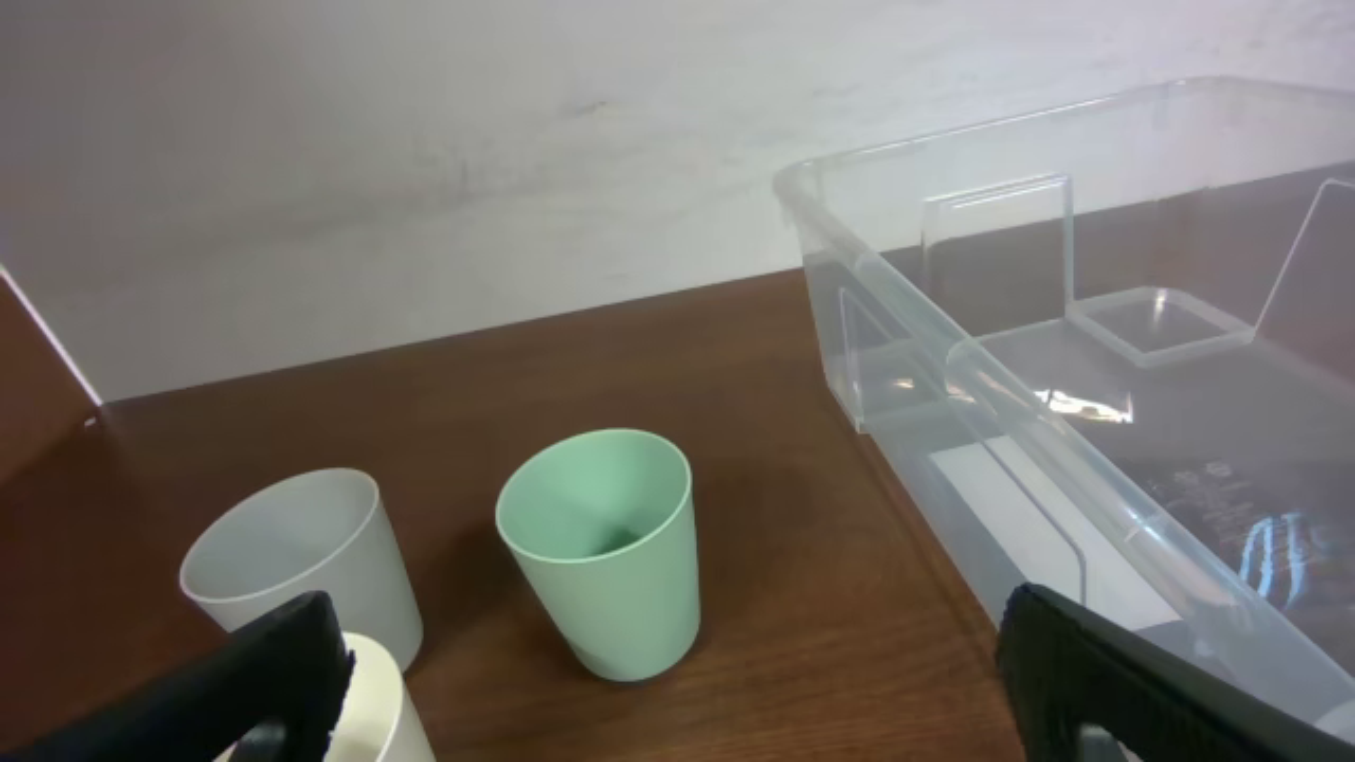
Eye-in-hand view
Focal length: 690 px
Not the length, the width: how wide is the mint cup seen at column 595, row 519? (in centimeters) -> Roughly 6.4 centimeters.
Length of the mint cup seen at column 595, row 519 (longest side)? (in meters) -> I'd guess 0.101 meters.
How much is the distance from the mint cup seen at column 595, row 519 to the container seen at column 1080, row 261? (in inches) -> I get 14.0 inches.
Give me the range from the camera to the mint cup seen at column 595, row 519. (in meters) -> 0.312 meters, roughly.
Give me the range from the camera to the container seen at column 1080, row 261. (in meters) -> I'd say 0.444 meters.
